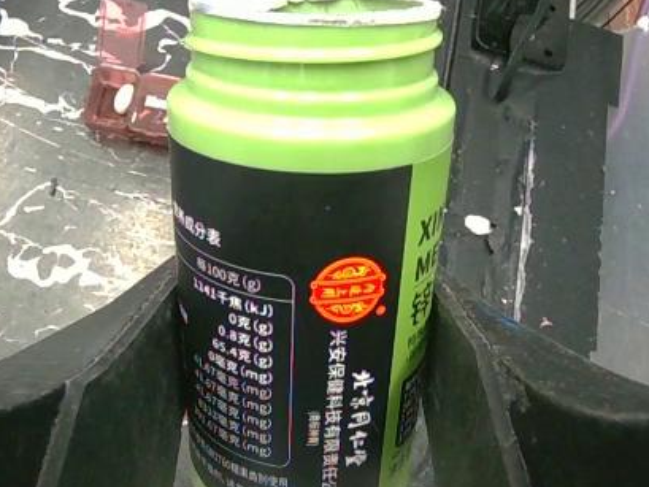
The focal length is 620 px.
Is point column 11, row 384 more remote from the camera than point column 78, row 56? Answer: no
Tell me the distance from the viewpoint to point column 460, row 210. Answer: ~0.411 m
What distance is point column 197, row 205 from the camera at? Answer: ~0.097 m
